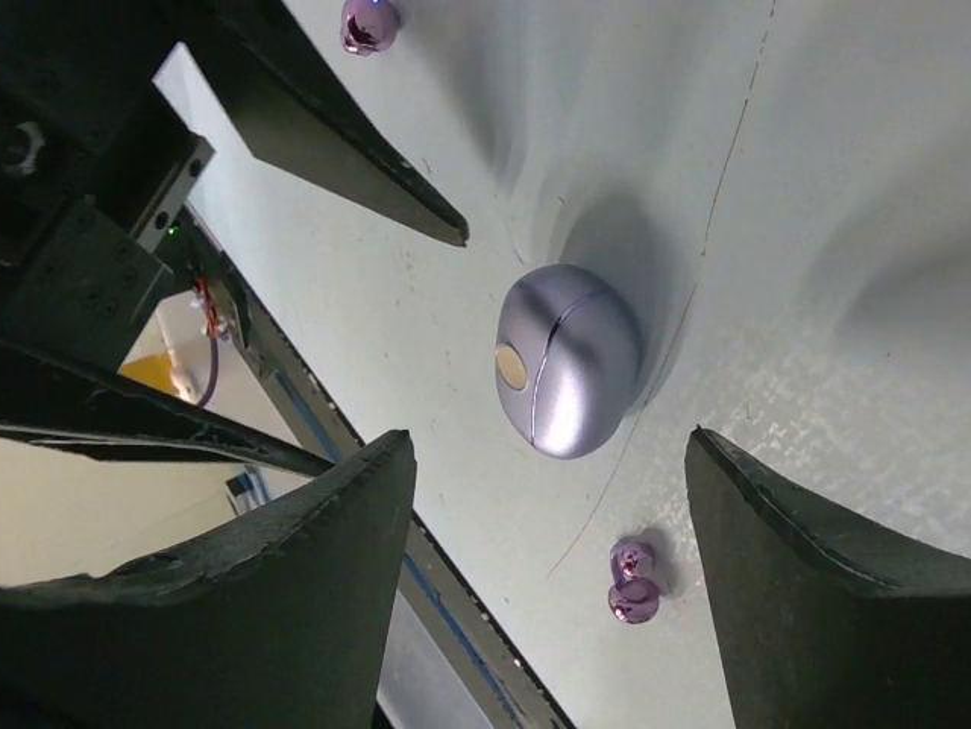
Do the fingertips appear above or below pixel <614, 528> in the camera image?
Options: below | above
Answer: above
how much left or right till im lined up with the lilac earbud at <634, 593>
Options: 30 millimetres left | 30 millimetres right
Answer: 30 millimetres right
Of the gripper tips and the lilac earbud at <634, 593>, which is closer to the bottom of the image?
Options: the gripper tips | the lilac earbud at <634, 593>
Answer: the lilac earbud at <634, 593>
